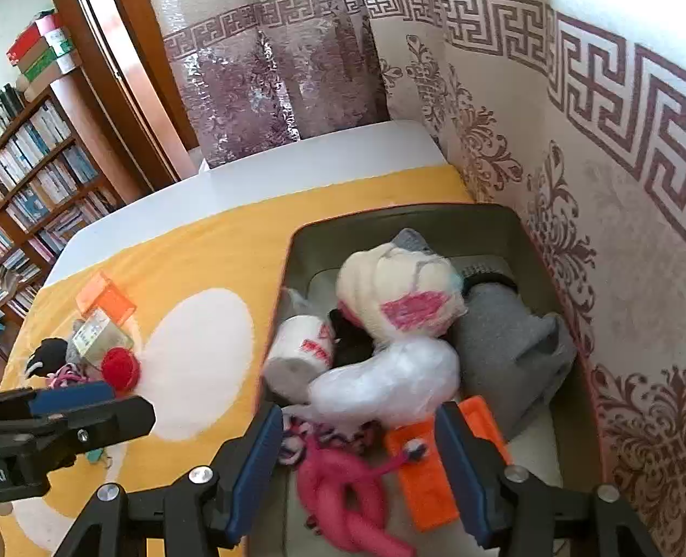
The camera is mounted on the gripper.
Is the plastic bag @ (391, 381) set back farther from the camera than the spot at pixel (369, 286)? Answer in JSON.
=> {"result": false}
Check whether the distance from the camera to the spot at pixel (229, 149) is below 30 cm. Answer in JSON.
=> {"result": false}
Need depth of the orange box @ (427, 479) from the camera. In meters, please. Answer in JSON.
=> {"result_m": 0.127}
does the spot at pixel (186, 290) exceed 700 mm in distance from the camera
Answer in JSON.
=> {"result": false}
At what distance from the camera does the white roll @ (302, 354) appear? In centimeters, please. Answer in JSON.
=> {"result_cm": 17.3}
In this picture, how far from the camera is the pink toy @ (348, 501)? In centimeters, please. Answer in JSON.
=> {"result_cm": 15.2}
